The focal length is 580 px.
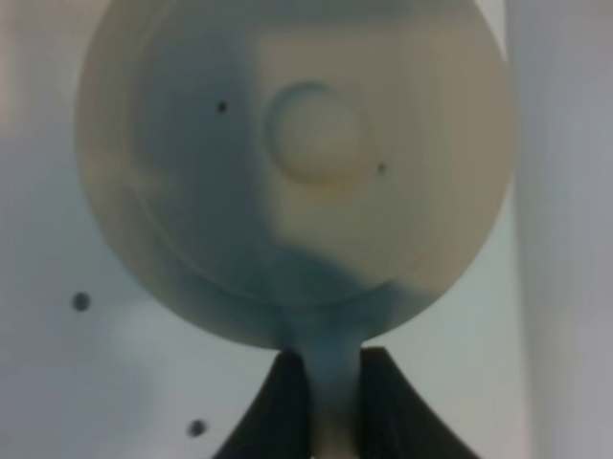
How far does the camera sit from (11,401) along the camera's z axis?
19.8 centimetres

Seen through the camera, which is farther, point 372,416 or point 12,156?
point 12,156

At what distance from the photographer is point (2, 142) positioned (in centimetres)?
17.8

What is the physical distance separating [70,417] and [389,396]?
16.0cm

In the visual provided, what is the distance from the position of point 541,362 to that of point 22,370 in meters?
0.439

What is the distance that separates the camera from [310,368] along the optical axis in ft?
0.361

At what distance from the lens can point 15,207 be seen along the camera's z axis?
18.4cm

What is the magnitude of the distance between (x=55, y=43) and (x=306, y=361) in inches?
5.23

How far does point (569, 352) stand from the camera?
1.611 feet

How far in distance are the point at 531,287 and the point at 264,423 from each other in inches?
16.80

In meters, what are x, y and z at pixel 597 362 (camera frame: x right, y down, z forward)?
(0.230, 0.106, 0.471)

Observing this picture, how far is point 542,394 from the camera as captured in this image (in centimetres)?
51.4

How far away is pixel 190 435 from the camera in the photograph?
0.254 metres

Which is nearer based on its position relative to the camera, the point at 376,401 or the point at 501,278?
the point at 376,401

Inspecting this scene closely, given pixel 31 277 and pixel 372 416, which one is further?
pixel 31 277

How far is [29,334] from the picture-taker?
197mm

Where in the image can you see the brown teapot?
[298,163]

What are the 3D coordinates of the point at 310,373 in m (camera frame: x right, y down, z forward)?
(0.000, 0.027, 0.109)
